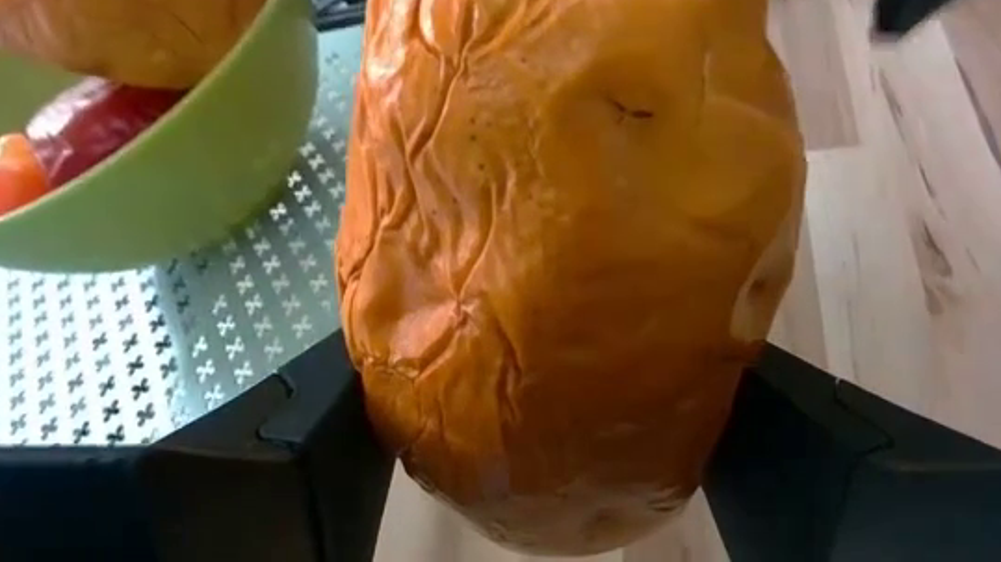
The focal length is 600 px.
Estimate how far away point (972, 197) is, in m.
0.30
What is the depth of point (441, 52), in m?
0.06
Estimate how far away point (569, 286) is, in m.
0.06
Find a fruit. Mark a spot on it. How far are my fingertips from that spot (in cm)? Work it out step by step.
Where the fingertips would meet: pixel (540, 338), depth ≈ 11.0 cm
Fruit: pixel (567, 245), depth ≈ 6.0 cm
Forward = object depth - fingertip depth = 6.0 - 11.0 = -5.0 cm
Right of the fingertips ≈ -0.2 cm
Down from the fingertips ≈ -1.8 cm
Total distance = √(forward² + right² + down²) = √((-5.0)² + (-0.2)² + (-1.8)²) = 5.3 cm
